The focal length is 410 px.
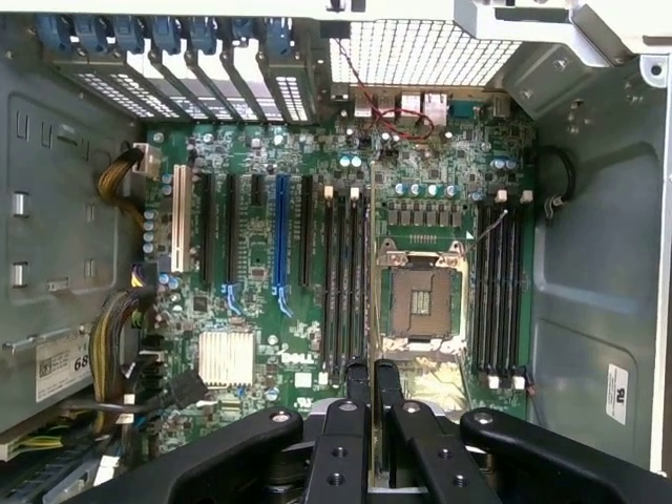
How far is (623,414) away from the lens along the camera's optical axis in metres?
0.23

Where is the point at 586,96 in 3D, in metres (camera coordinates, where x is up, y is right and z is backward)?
(0.093, 0.146, -0.238)

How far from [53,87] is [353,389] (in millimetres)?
251

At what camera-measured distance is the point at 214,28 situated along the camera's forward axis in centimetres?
22.0

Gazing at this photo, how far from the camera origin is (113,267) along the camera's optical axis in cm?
31.5

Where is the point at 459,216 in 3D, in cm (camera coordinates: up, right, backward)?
(3.2, 10.0, -33.3)

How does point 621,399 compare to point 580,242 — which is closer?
point 621,399

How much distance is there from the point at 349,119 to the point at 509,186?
142mm

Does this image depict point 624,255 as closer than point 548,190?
Yes

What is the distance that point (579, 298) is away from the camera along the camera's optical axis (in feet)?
0.90

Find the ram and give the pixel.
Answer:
[371, 315]

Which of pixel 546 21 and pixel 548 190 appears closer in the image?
pixel 546 21

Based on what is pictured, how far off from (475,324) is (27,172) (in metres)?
0.32

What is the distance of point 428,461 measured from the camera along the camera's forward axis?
0.08 m

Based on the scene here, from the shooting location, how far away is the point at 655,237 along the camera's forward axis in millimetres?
196

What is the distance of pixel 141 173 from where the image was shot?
1.069 feet

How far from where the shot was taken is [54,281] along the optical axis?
0.821 feet

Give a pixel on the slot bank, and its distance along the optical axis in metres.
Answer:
(347, 284), 0.339 metres

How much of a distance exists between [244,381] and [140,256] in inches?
5.34

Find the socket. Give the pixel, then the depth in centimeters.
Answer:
(422, 299), 34.0 centimeters
